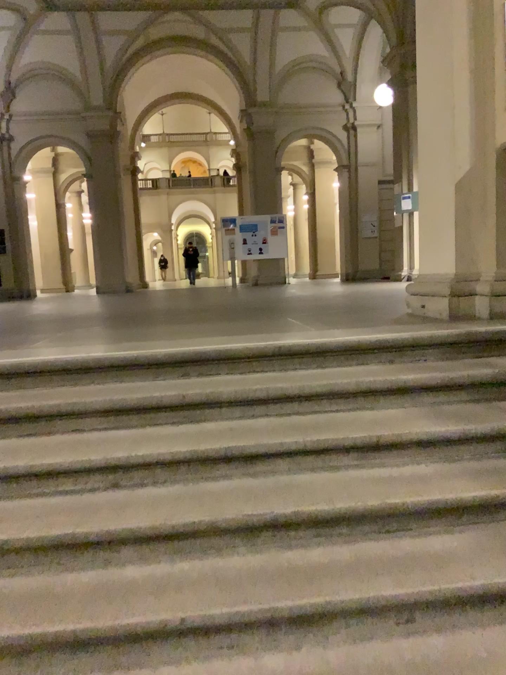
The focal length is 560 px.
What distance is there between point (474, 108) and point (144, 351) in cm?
247

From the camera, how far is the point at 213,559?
1.85 metres

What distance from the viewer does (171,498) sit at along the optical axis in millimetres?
2020

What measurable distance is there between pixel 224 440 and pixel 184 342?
2.73 feet

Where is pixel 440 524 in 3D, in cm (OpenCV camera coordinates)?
(67, 69, 199)

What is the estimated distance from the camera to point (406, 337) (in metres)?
2.87

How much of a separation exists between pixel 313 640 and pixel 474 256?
2577mm

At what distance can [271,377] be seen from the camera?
267 cm

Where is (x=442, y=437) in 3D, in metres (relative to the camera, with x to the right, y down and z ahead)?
(0.79, 0.45, 2.33)

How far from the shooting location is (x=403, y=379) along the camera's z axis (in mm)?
2570

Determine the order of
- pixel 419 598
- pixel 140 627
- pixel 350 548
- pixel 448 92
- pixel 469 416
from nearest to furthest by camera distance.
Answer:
pixel 140 627
pixel 419 598
pixel 350 548
pixel 469 416
pixel 448 92

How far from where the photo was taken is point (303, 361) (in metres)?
2.81

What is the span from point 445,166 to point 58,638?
11.0 feet

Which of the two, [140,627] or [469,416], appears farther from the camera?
[469,416]

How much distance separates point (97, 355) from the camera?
9.18ft

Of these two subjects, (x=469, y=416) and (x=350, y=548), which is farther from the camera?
(x=469, y=416)

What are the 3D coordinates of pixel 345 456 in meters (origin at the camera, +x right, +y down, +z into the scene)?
(0.38, 0.51, 2.26)

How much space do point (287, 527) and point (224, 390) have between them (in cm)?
77

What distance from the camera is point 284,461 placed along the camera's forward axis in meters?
2.23

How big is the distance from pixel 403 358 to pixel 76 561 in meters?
1.74

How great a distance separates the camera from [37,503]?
1967 millimetres

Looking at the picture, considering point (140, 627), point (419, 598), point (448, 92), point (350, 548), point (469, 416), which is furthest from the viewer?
point (448, 92)

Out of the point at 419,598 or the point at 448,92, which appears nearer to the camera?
the point at 419,598
